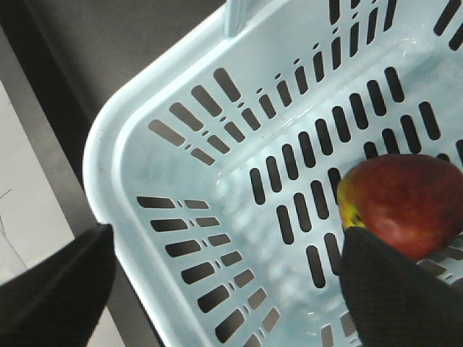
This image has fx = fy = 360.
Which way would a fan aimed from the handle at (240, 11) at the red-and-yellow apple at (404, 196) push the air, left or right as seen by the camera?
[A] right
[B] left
[A]
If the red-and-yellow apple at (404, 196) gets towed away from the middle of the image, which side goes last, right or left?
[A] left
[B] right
[A]
